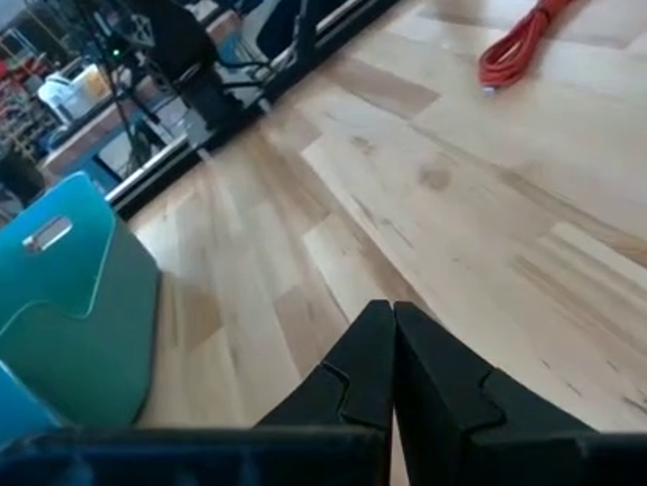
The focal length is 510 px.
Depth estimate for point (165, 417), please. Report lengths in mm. 370 millimeters
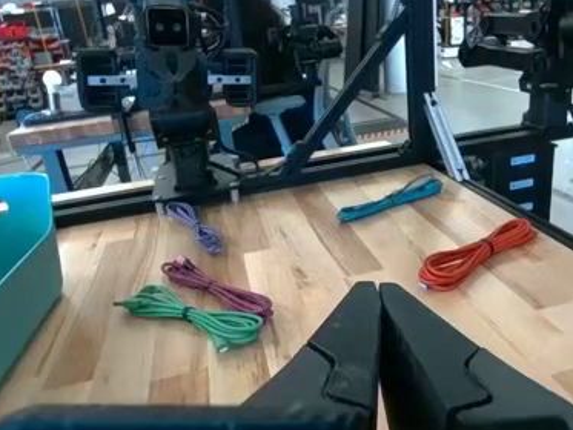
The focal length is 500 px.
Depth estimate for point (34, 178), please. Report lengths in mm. 533 millimeters
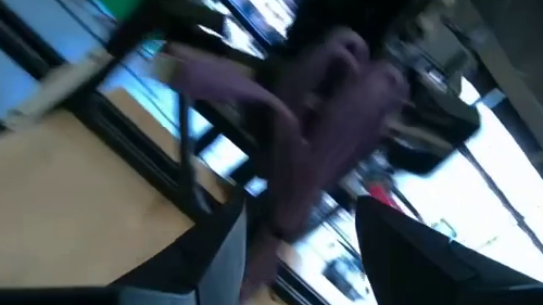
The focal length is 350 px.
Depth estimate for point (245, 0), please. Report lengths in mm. 3253 millimeters
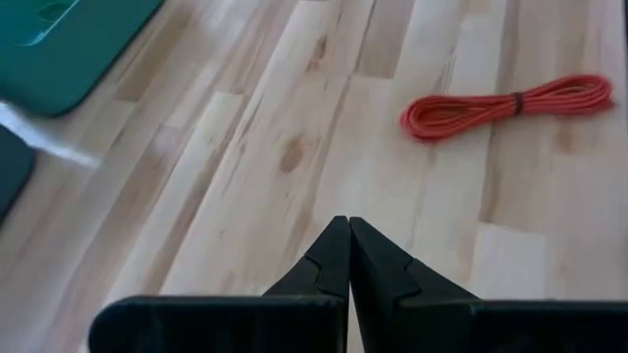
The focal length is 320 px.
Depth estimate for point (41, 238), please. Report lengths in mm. 292 millimeters
